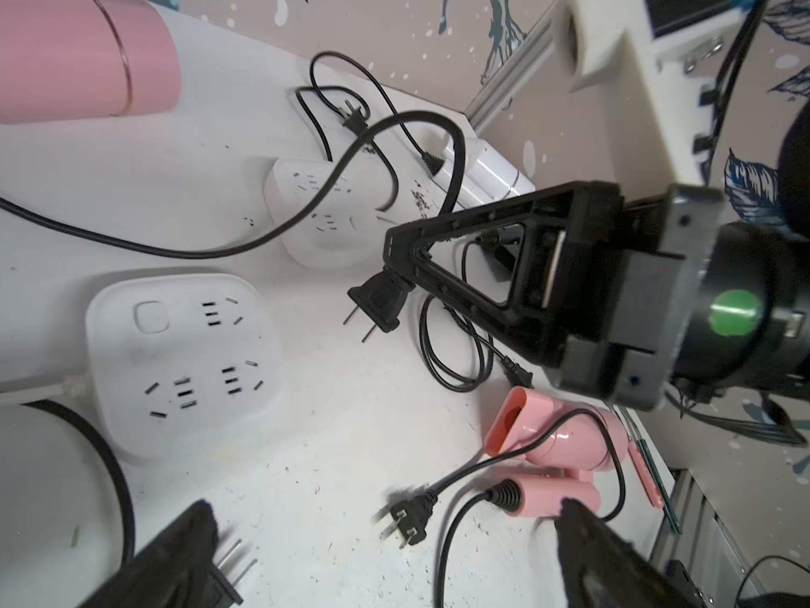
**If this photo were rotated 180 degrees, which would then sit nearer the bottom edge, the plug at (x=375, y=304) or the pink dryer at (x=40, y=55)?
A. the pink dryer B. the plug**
A

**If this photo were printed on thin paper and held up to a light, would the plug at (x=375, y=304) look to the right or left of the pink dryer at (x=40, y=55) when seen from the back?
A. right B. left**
B

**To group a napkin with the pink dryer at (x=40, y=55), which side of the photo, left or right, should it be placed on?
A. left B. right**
A

